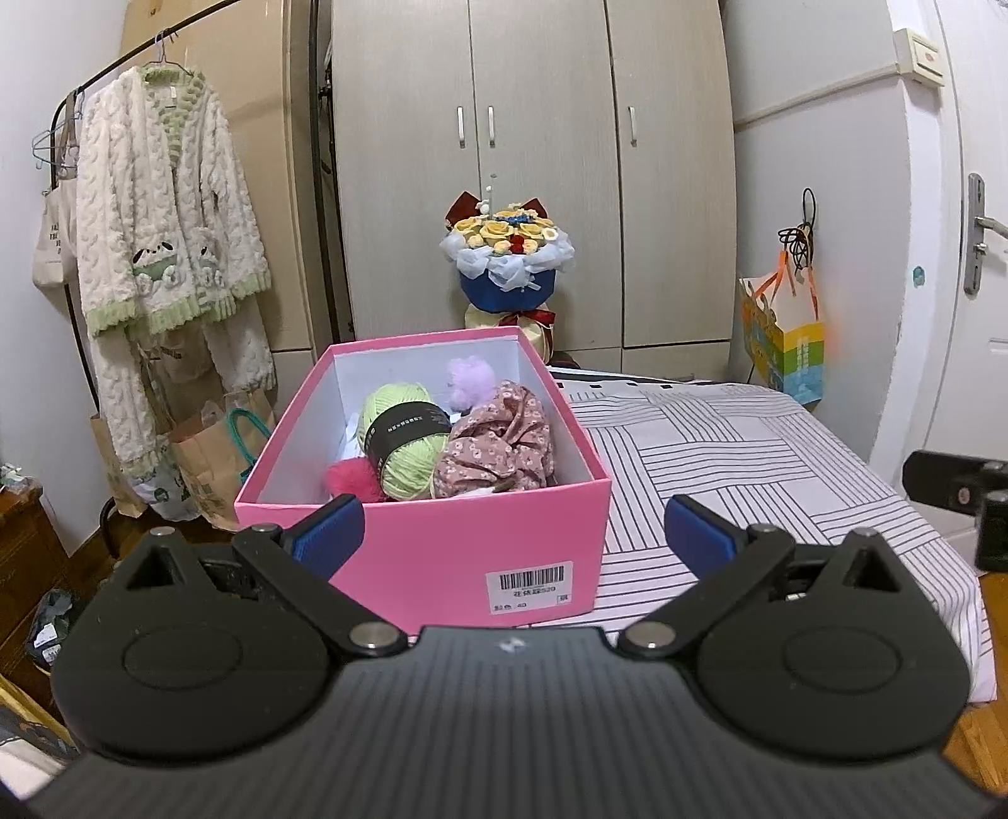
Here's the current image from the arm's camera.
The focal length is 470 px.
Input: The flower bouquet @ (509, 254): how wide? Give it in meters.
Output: 0.255 meters
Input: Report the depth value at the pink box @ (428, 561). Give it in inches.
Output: 9.4 inches
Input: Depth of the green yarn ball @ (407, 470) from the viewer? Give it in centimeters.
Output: 34.5 centimeters
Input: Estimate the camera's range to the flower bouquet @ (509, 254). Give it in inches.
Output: 34.4 inches
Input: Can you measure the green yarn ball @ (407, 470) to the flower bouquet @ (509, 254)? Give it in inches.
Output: 24.5 inches
